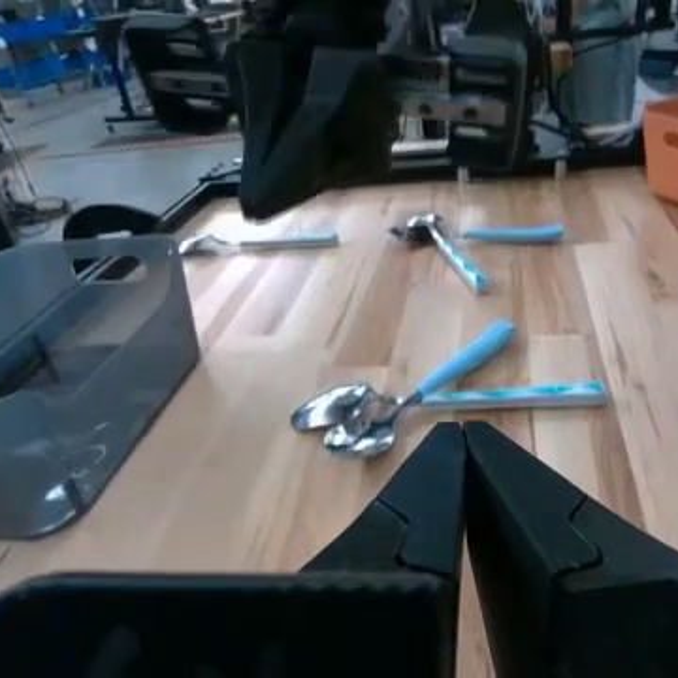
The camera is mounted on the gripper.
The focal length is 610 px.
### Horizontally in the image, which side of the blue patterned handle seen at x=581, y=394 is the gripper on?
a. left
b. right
a

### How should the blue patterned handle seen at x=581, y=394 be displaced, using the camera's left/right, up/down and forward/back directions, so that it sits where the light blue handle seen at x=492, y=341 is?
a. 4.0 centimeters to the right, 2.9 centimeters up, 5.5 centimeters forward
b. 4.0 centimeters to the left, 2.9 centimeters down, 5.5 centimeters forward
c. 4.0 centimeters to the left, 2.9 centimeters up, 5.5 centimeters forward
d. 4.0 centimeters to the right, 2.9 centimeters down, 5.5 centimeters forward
c

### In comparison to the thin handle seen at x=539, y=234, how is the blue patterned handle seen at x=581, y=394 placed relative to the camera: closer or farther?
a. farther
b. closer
b

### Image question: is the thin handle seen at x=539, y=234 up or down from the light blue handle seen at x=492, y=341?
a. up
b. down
a

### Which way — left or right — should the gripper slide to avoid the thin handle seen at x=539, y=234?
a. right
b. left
b

